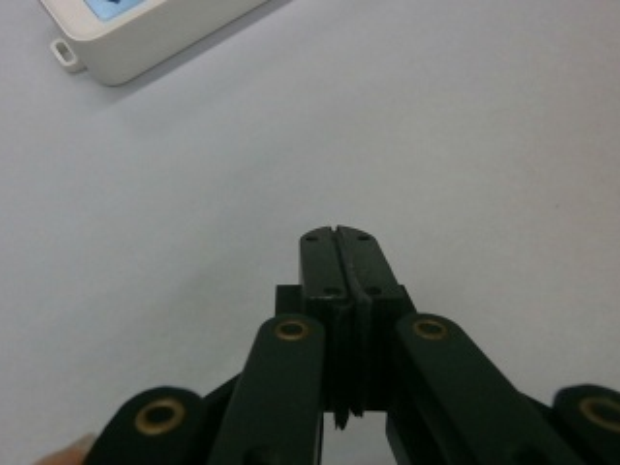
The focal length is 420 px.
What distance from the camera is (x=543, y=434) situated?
0.050m

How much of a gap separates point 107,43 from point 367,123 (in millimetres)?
118

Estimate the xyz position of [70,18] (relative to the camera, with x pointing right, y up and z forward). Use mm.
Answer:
(-104, 93, 179)

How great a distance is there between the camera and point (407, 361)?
67mm

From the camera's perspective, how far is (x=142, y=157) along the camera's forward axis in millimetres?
184

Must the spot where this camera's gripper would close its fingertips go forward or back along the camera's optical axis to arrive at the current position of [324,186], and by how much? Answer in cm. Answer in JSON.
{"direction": "forward", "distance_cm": 6.2}

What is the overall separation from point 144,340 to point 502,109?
178mm

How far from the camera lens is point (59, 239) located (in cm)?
16.9

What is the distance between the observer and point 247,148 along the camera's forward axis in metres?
0.185

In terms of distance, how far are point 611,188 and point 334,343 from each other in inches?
5.99

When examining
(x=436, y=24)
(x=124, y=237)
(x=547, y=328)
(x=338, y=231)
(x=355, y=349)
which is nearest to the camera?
(x=355, y=349)

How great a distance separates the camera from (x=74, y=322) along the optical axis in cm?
15.4

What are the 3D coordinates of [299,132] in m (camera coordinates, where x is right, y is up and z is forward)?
(-0.005, 0.044, 0.187)

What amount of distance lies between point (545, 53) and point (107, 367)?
0.234 metres

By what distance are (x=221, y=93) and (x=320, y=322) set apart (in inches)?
5.88

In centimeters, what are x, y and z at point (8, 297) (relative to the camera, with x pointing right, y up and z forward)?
(-11.7, -2.5, 15.9)

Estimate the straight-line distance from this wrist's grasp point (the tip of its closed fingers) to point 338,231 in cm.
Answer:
1.4

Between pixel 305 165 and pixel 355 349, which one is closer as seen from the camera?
pixel 355 349

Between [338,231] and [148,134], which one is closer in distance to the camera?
[338,231]

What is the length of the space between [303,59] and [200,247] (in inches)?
4.19

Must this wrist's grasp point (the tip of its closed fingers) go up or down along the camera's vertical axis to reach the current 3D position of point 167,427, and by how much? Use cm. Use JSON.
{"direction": "down", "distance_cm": 1.8}

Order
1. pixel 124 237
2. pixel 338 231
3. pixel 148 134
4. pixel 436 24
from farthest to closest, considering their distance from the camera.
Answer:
pixel 436 24 > pixel 148 134 > pixel 124 237 > pixel 338 231

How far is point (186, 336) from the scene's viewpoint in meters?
0.151

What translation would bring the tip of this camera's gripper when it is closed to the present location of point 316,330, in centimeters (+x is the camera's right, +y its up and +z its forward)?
(-0.6, -0.9, -4.1)

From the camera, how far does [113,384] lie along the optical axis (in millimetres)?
145

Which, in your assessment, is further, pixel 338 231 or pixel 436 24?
pixel 436 24

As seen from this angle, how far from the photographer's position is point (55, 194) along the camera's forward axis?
17.8 centimetres
